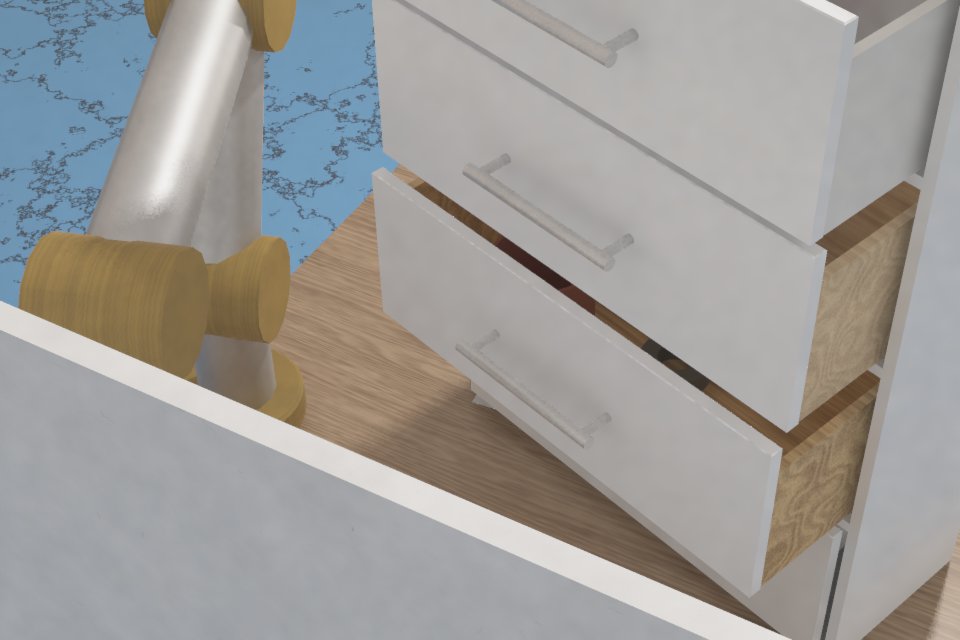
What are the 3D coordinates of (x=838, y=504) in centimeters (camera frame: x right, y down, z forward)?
(27.4, 14.1, 123.0)

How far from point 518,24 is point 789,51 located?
0.787ft

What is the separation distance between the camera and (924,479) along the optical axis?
1.28 m

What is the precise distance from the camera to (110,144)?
3.31m

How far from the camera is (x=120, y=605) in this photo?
1.14 meters

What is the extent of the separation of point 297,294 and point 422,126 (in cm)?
50.6

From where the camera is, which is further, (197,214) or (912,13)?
(197,214)

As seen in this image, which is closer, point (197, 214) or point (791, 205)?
point (791, 205)

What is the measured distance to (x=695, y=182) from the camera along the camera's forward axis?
3.404ft

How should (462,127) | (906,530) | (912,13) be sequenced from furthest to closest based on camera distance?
(906,530), (462,127), (912,13)

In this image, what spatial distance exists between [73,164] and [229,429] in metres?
2.47

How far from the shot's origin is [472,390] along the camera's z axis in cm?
159.7

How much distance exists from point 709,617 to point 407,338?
2.909ft

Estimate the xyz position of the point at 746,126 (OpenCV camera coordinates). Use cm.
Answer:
(15.9, -11.5, 96.1)

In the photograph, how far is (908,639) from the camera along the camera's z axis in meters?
1.39

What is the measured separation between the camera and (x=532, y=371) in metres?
1.28

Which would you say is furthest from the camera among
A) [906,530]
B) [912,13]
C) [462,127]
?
[906,530]

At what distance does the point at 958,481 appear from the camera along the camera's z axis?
4.419 feet

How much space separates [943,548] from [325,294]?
690 millimetres

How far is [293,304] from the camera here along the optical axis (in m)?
1.71

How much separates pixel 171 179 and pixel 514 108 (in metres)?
0.27

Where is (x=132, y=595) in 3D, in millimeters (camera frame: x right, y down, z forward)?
(-242, 192, 1120)
